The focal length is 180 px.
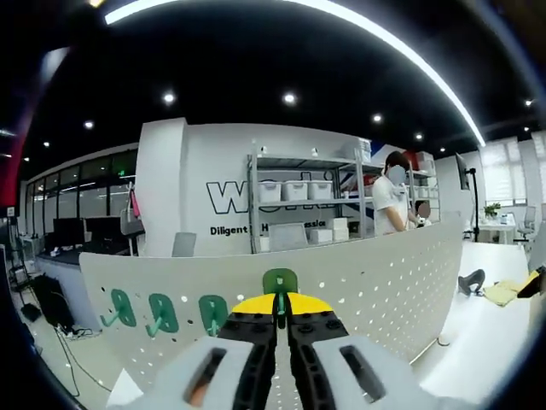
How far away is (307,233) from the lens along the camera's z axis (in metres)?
2.727

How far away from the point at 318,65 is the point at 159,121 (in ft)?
7.631

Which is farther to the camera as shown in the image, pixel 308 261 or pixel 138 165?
pixel 138 165

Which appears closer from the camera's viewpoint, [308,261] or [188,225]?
[308,261]

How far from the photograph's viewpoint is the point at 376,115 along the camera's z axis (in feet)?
8.834

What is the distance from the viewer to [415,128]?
2856 mm

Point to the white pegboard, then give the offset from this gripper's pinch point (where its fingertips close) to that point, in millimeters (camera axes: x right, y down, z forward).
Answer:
[375,282], offset (119, 36, 54)

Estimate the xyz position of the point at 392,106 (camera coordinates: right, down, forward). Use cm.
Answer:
(206.1, -183.7, 234.7)

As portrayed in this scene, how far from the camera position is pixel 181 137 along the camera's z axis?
207.8 centimetres

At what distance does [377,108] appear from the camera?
8.110ft

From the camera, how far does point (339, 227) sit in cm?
238.3

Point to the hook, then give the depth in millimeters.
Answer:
(279, 282), 121 millimeters

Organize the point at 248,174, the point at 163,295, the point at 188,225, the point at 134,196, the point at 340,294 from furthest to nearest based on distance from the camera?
the point at 248,174
the point at 188,225
the point at 134,196
the point at 340,294
the point at 163,295

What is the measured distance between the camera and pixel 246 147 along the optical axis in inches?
102.48

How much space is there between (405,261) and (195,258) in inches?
9.89

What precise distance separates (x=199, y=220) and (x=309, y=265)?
2.510 m

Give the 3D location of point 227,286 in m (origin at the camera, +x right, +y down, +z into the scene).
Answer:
(-0.043, 0.066, 0.140)

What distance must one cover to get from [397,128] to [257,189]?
3380 millimetres

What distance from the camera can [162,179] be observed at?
6.565ft
